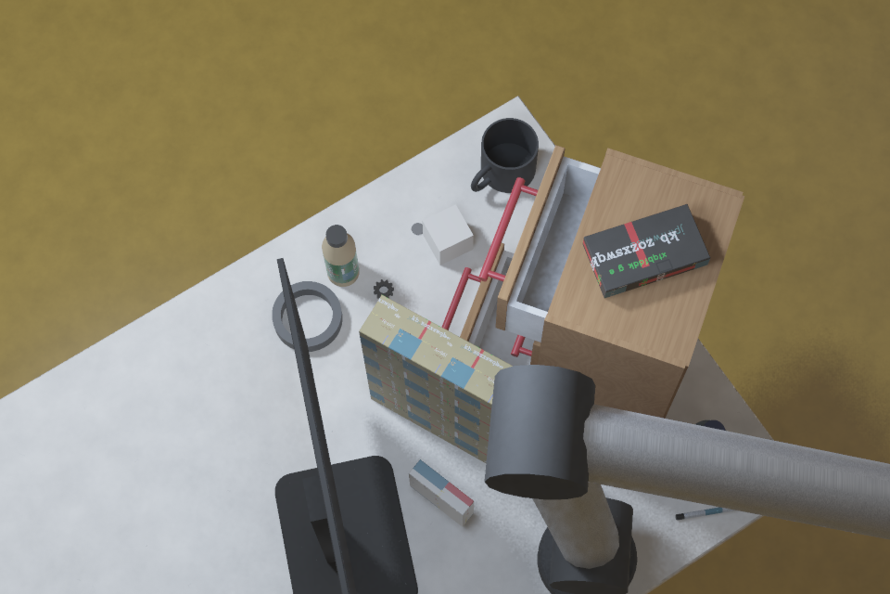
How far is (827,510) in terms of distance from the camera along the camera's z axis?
64.07 inches

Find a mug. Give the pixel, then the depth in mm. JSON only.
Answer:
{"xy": [507, 155], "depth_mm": 2393}

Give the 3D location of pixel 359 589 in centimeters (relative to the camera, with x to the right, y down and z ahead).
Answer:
(-11.8, 40.3, 215.9)

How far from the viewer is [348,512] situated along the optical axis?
7.206 feet

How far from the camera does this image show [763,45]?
11.569ft

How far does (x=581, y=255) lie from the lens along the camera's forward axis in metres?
1.82

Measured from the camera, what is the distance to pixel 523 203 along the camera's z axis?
237.0 cm

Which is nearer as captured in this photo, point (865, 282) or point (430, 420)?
point (430, 420)

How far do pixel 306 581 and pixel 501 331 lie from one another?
454mm

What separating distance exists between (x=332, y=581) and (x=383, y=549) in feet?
0.27

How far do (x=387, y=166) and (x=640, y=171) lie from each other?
63.76 inches

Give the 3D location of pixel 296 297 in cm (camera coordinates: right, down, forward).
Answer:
(-22.0, 0.1, 231.7)

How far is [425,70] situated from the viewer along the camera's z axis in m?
3.51

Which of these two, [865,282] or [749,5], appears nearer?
[865,282]

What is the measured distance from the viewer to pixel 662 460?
158.3 cm

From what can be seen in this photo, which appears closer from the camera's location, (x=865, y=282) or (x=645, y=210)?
(x=645, y=210)

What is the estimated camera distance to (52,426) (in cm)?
225.3

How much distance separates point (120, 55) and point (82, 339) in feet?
2.22
